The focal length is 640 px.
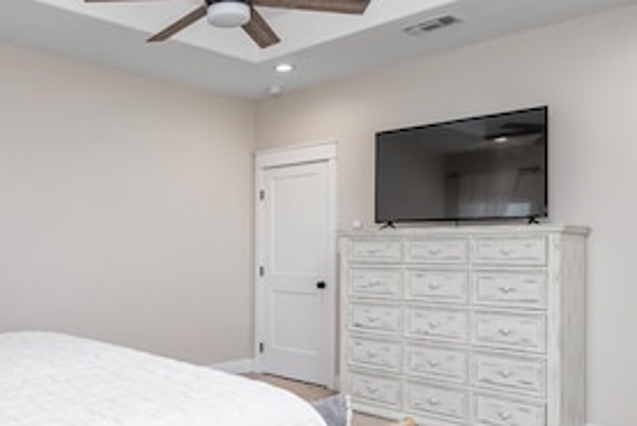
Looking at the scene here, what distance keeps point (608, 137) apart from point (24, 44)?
3672 mm

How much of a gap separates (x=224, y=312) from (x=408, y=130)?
2187mm

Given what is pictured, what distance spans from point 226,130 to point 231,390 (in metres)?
4.00

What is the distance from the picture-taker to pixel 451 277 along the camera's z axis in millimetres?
4264

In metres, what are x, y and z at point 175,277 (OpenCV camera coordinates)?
(-1.19, 0.53, 5.13)

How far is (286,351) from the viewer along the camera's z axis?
5627 mm

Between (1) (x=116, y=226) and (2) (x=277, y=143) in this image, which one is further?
(2) (x=277, y=143)

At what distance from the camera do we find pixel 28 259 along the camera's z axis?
13.4 feet

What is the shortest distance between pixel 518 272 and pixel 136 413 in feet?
9.42

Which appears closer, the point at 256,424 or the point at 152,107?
the point at 256,424

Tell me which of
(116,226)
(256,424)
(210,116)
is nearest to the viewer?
(256,424)

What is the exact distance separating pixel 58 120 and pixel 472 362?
317 centimetres

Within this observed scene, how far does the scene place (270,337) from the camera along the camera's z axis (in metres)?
5.76

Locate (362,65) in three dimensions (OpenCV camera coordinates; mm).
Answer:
(277, -1101, 5054)

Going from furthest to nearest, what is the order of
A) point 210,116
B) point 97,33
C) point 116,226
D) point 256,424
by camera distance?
point 210,116 > point 116,226 > point 97,33 > point 256,424

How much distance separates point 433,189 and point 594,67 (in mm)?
1160

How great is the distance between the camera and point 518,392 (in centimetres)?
398

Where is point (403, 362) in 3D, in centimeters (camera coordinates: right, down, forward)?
(53, 101, 443)

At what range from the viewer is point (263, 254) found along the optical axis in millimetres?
5833

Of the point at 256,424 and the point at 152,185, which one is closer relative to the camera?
the point at 256,424

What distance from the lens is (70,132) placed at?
437cm

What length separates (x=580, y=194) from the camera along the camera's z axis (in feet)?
14.0

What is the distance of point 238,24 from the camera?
9.00 ft
